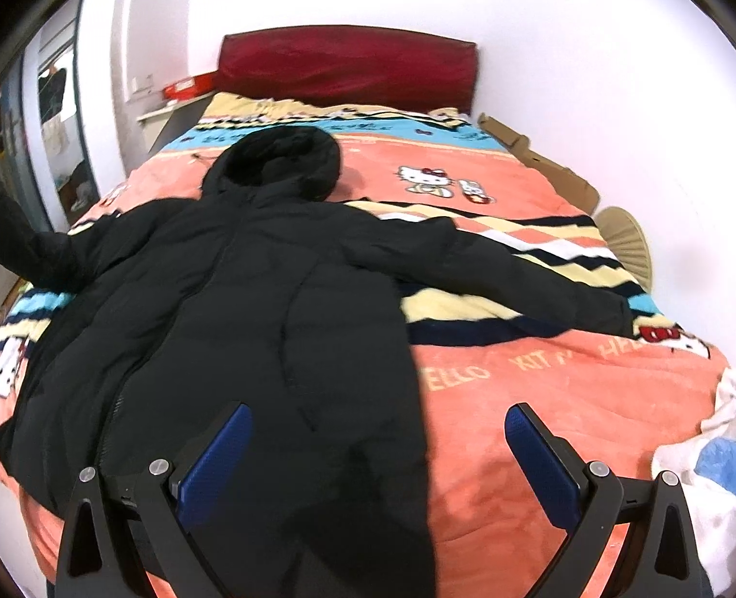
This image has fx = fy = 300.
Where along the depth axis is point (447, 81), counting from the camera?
1310mm
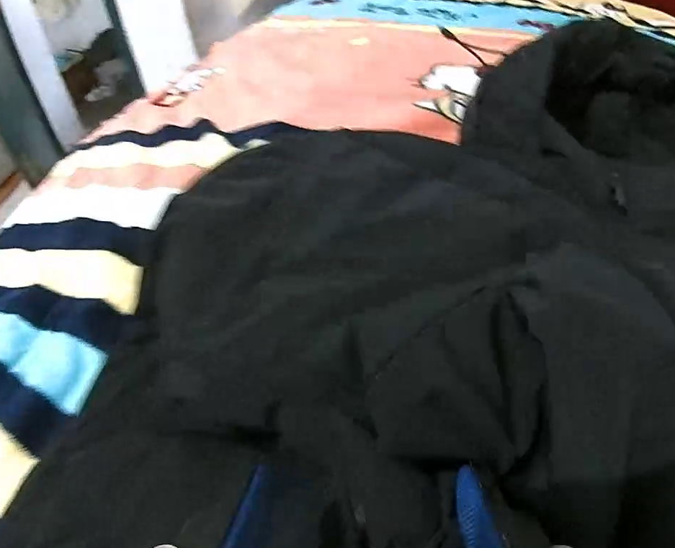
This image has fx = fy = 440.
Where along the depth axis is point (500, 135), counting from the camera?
309mm
